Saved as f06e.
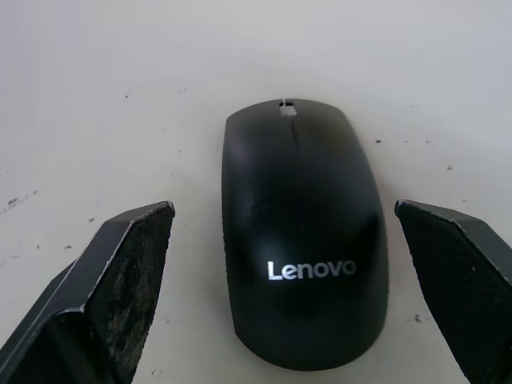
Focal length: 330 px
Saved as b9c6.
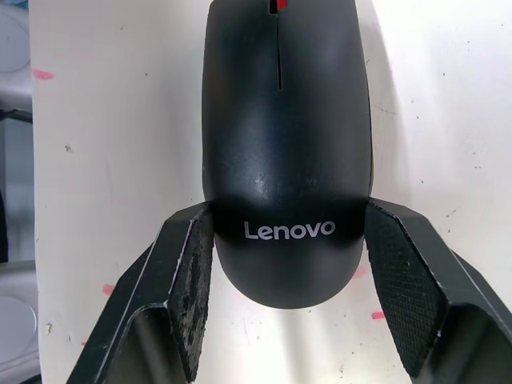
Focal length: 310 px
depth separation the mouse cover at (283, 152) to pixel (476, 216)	3 cm
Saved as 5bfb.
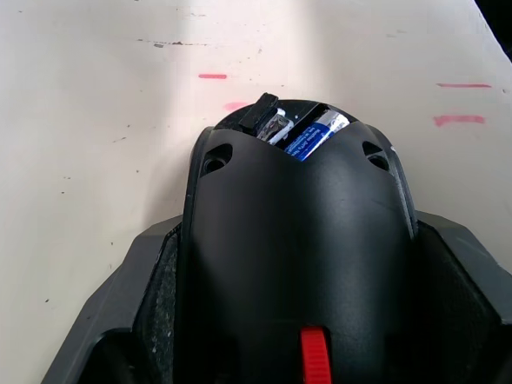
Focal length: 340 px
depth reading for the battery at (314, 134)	9 cm
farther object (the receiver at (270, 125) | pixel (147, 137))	pixel (147, 137)
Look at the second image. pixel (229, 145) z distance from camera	9 cm
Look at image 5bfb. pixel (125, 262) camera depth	7 cm
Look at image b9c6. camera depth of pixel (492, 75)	12 cm
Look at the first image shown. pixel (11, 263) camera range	12 cm
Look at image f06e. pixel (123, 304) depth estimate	6 cm
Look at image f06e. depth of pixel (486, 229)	7 cm
